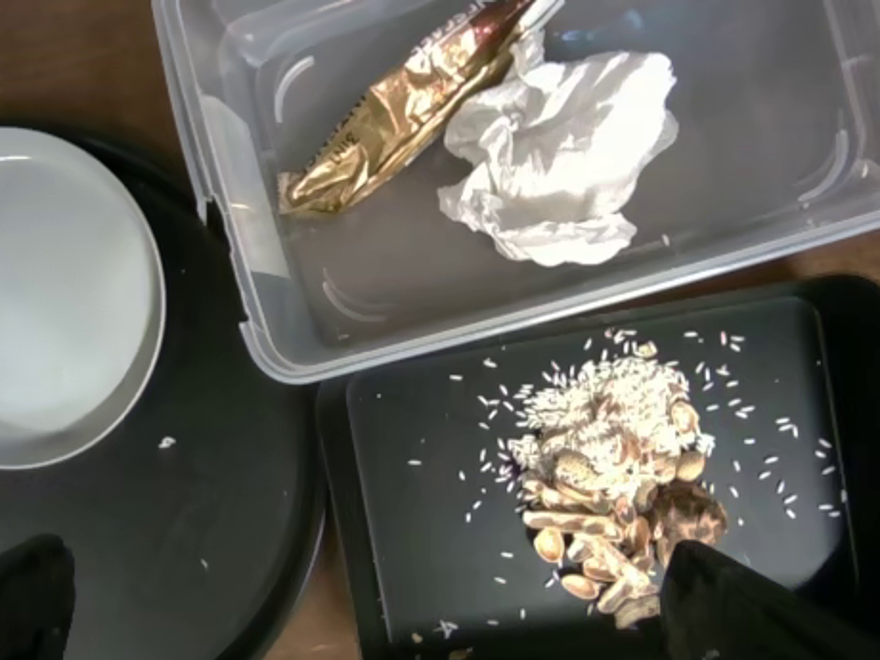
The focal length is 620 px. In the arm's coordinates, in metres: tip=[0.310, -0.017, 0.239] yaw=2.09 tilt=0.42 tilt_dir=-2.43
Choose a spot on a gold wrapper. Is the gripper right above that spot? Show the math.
Gold wrapper: at (456, 66)
Going straight down, the gripper lands at: (405, 401)
Gap right in the picture ≈ 0.025 m
Gap up in the picture ≈ 0.168 m
Picture right, in the arm's axes = (cos(yaw), sin(yaw)) = (cos(2.09), sin(2.09)) = (-0.496, 0.868)
Picture up, in the arm's axes = (-sin(yaw), cos(yaw)) = (-0.868, -0.496)
Move = gap right * picture right + gap up * picture up = 0.025 * (-0.496, 0.868) + 0.168 * (-0.868, -0.496) = (-0.158, -0.062) m
Target = tip + move = (0.310, -0.017) + (-0.158, -0.062) = (0.152, -0.079) m
Length of the move = sqrt((-0.158)^2 + (-0.062)^2) = 0.170 m
Lined up (within 0.02 m)? 0.170 >= 0.02, so no
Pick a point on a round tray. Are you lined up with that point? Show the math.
Round tray: at (184, 519)
Going straight down, the gripper lands at: (405, 401)
Gap right in the picture ≈ -0.126 m
Gap up in the picture ≈ -0.070 m
Picture right, in the arm's axes = (cos(yaw), sin(yaw)) = (cos(2.09), sin(2.09)) = (-0.496, 0.868)
Picture up, in the arm's axes = (-sin(yaw), cos(yaw)) = (-0.868, -0.496)
Move = gap right * picture right + gap up * picture up = -0.126 * (-0.496, 0.868) + (-0.070) * (-0.868, -0.496) = (0.123, -0.075) m
Target = tip + move = (0.310, -0.017) + (0.123, -0.075) = (0.433, -0.092) m
Length of the move = sqrt(0.123^2 + (-0.075)^2) = 0.144 m
Lined up (within 0.02 m)? 0.144 >= 0.02, so no
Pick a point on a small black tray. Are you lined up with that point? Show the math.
Small black tray: at (817, 366)
Going straight down, the gripper lands at: (405, 401)
Gap right in the picture ≈ 0.211 m
Gap up in the picture ≈ 0.021 m
Picture right, in the arm's axes = (cos(yaw), sin(yaw)) = (cos(2.09), sin(2.09)) = (-0.496, 0.868)
Picture up, in the arm's axes = (-sin(yaw), cos(yaw)) = (-0.868, -0.496)
Move = gap right * picture right + gap up * picture up = 0.211 * (-0.496, 0.868) + 0.021 * (-0.868, -0.496) = (-0.123, 0.173) m
Target = tip + move = (0.310, -0.017) + (-0.123, 0.173) = (0.187, 0.156) m
Length of the move = sqrt((-0.123)^2 + 0.173^2) = 0.212 m
Lined up (within 0.02 m)? 0.212 >= 0.02, so no
